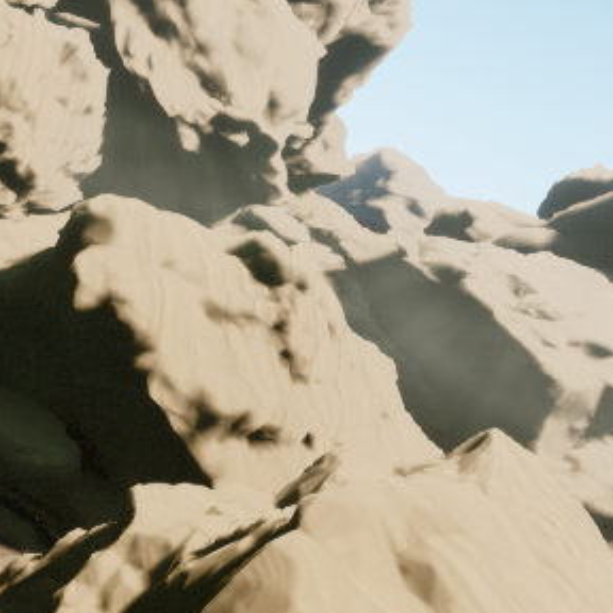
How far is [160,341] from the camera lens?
25.9 metres

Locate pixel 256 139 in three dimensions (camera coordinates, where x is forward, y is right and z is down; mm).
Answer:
(63713, -4943, -16174)

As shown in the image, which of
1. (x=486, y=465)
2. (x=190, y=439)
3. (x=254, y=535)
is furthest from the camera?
(x=190, y=439)

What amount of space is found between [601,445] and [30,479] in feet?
135

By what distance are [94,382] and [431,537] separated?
20.3m

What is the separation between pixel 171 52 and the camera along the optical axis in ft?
208

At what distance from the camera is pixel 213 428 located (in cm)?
2560

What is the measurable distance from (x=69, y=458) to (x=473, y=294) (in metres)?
42.1

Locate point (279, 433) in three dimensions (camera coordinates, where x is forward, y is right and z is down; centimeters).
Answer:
(2822, -123, 490)

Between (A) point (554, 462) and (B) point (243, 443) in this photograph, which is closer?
(B) point (243, 443)

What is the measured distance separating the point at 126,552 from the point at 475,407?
41.7m

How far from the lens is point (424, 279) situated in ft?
207

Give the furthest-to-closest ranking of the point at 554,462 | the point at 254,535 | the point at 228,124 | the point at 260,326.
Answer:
the point at 228,124 > the point at 554,462 > the point at 260,326 > the point at 254,535

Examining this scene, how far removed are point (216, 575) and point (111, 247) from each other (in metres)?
17.3

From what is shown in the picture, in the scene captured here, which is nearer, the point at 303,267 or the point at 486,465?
the point at 486,465

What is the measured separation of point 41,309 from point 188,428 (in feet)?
28.6

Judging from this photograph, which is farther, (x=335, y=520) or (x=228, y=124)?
(x=228, y=124)

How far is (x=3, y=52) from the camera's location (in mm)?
41964

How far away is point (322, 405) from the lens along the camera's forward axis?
3092 centimetres

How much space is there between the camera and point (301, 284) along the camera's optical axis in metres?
30.8

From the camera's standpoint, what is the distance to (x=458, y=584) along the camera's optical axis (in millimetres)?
11117

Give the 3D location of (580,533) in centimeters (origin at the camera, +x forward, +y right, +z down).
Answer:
(1712, 601, 495)

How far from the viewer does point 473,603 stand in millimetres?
10941
